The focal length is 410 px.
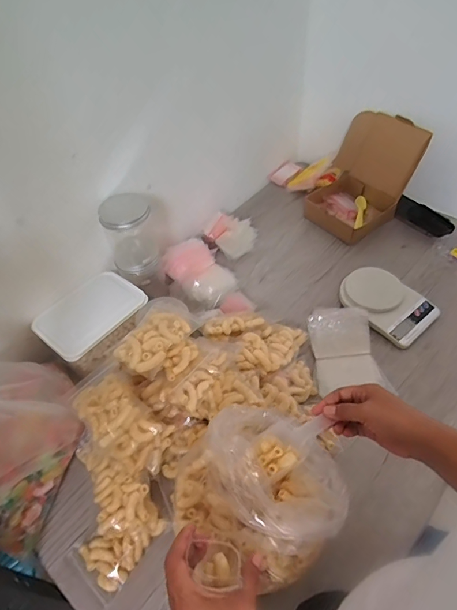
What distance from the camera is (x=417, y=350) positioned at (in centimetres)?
77.5

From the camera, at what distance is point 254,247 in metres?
0.96

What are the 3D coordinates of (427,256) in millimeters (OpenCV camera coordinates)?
(452, -110, 941)

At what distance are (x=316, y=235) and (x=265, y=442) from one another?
2.152ft

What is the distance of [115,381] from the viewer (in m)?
0.62

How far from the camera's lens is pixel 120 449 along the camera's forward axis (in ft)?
1.97

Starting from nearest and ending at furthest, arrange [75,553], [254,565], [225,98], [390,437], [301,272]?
[254,565] < [390,437] < [75,553] < [301,272] < [225,98]

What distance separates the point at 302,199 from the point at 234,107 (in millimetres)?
325

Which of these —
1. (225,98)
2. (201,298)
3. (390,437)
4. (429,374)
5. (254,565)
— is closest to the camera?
(254,565)

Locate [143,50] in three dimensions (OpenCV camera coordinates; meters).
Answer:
(-0.221, -0.665, 1.083)

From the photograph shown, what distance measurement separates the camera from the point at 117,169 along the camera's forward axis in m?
0.78

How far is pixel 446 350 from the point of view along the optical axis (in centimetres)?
77.4

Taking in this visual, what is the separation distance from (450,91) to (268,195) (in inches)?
18.25

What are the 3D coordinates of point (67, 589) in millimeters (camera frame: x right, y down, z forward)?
(-223, 392, 571)

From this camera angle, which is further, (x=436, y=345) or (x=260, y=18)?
(x=260, y=18)

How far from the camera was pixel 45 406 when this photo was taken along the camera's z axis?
0.60 meters

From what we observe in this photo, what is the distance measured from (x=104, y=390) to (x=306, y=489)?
1.046ft

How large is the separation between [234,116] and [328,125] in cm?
26.2

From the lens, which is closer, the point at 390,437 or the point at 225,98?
the point at 390,437

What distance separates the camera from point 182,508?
0.52 meters

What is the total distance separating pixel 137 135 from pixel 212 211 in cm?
24.9

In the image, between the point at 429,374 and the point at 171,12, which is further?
the point at 171,12

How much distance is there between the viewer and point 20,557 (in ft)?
1.94
